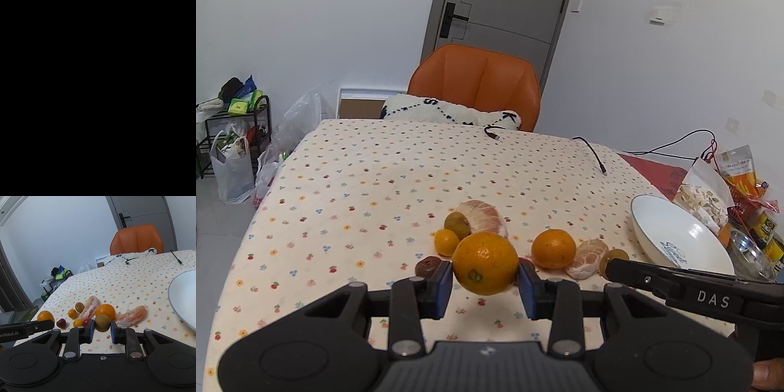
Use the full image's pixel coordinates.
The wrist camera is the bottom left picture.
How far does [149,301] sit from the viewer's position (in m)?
0.241

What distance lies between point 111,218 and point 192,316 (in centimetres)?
171.8

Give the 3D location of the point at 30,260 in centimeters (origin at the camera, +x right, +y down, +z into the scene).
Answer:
(-146.6, -73.0, 202.9)

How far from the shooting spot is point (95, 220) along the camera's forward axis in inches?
57.70

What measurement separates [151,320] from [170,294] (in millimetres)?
63

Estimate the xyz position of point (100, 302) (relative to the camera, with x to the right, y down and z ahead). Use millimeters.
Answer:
(6, 23, 313)

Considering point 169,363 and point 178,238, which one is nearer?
point 169,363

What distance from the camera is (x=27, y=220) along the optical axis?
1.548 m

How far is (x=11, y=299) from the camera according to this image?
8.380ft

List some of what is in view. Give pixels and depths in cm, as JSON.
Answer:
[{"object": "white plate", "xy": [190, 292], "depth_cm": 19.0}, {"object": "round brown-green fruit", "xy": [102, 321], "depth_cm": 12.8}]

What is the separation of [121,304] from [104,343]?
112 mm

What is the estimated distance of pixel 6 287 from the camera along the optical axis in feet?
7.652

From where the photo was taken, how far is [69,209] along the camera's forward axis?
1.395m

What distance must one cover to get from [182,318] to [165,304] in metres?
0.088

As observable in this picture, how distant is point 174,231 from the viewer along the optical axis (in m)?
1.223

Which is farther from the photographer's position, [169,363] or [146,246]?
[146,246]

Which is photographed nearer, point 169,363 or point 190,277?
point 169,363

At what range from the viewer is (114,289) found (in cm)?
34.5
